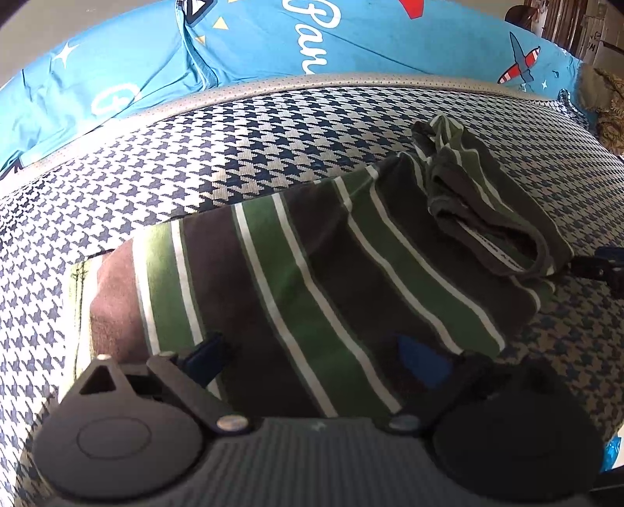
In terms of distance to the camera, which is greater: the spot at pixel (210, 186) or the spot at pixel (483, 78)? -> the spot at pixel (483, 78)
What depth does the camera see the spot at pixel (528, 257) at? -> 0.170m
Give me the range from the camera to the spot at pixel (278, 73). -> 0.328m
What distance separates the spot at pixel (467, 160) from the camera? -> 0.200m
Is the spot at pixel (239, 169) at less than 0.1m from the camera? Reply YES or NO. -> NO
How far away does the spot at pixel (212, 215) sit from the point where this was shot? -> 0.192m
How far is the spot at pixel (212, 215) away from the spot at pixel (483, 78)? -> 0.550m
